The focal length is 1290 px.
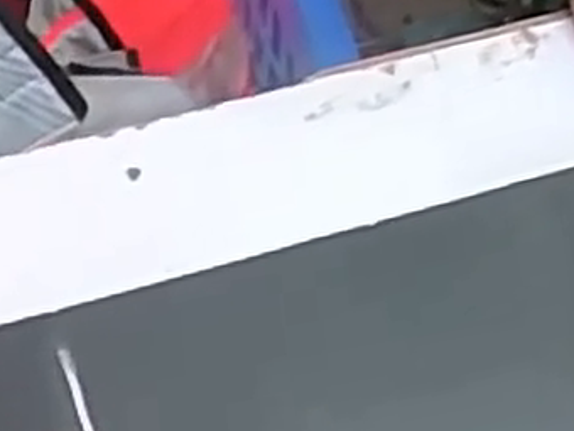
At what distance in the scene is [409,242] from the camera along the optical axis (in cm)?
52.7

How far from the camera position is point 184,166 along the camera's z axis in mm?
528

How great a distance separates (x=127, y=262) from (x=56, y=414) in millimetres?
67

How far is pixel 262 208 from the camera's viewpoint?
0.53 meters

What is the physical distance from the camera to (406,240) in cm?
52.6

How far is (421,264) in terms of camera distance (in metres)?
0.52

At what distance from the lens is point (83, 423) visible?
486mm

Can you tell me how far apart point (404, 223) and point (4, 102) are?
0.37 m

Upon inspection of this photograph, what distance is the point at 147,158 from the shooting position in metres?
0.53

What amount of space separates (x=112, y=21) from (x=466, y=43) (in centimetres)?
51.2

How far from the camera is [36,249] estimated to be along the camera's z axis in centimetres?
51.0

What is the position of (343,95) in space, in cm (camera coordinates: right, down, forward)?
(2.4, -5.1, 54.5)

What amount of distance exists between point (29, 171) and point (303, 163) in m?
0.11

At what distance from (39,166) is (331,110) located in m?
0.12

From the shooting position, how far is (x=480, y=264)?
1.728 ft

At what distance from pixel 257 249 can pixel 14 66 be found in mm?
331

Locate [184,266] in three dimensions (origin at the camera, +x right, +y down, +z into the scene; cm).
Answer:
(-4.1, 2.0, 51.4)

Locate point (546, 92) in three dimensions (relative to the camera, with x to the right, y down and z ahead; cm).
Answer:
(11.0, -5.3, 55.3)
